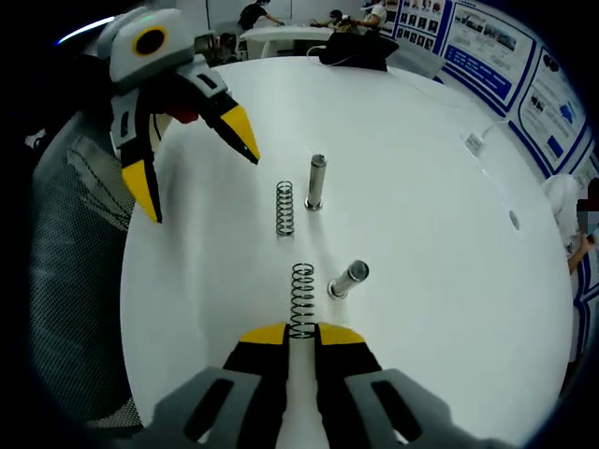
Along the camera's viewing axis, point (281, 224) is 175 millimeters out.
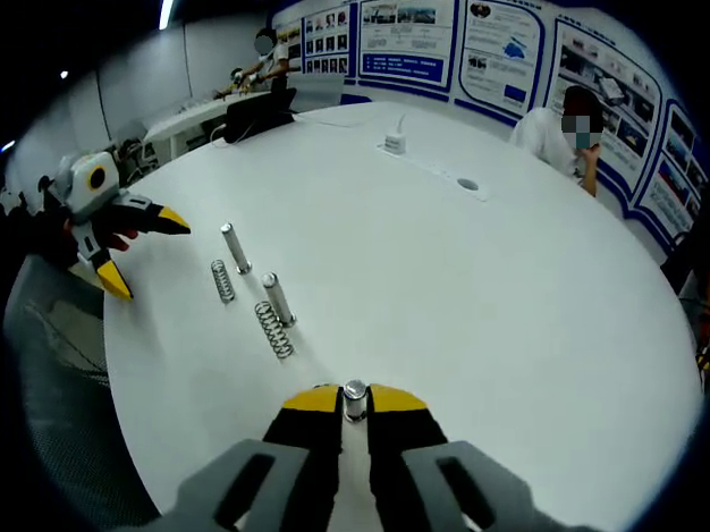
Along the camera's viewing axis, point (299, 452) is 49 millimeters out.
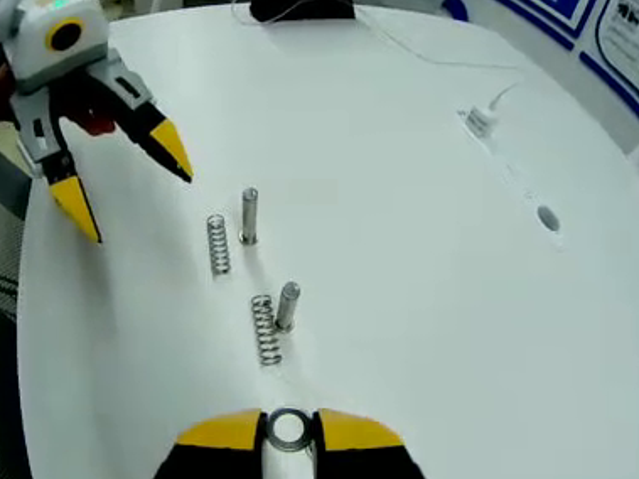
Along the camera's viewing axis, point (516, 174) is 438 millimeters out.
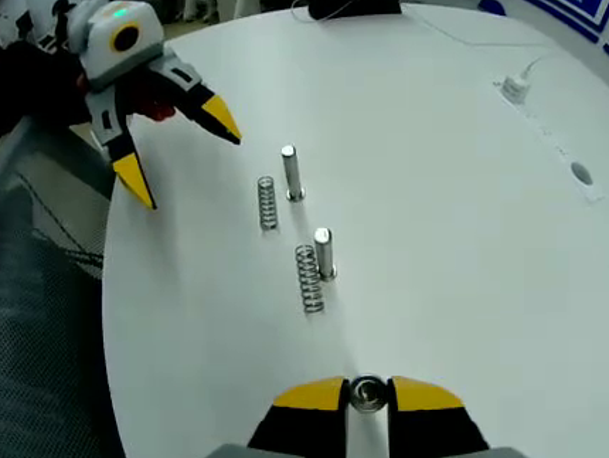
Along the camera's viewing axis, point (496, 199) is 257 millimeters out.
